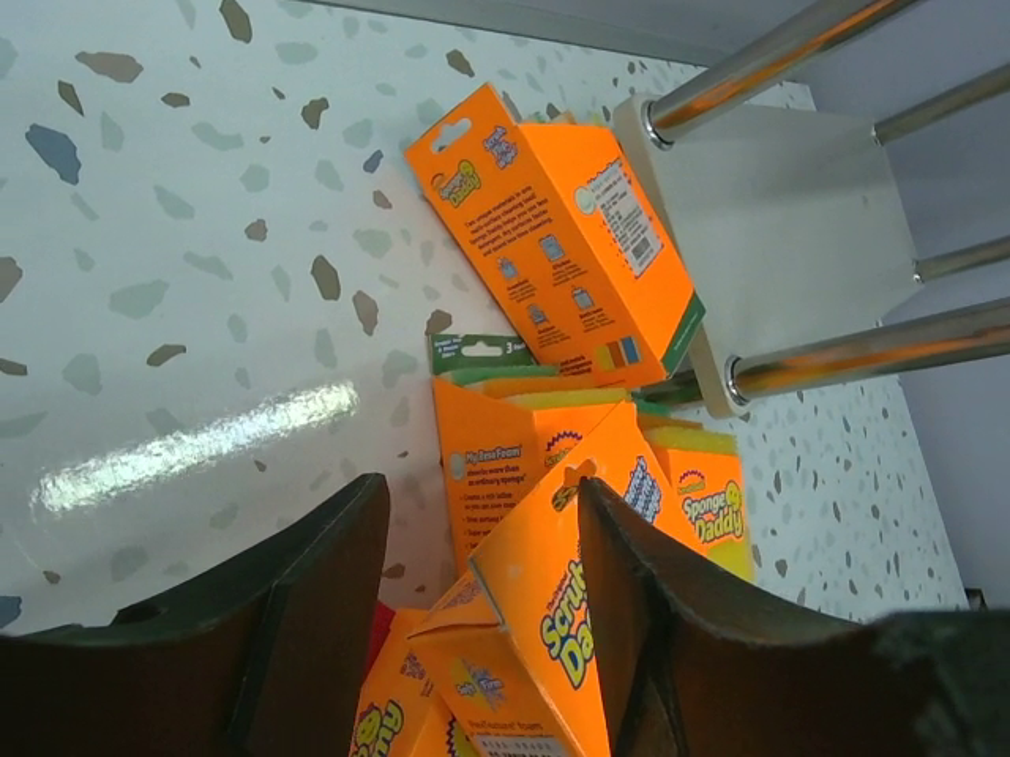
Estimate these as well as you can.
What does the orange pack @ (545, 205) measure lengthwise? Use a full sentence.
Answer:
The estimate for the length of the orange pack @ (545, 205) is 15.8 centimeters.
I need the width of the orange pack @ (545, 205). Use a full sentence.
Answer:
A gripper closing on the orange pack @ (545, 205) needs an opening of about 9.3 centimeters.
what is distance of the orange pack @ (545, 205) to the camera
Use a full sentence.
Answer:
The camera is separated from the orange pack @ (545, 205) by 28.1 centimeters.
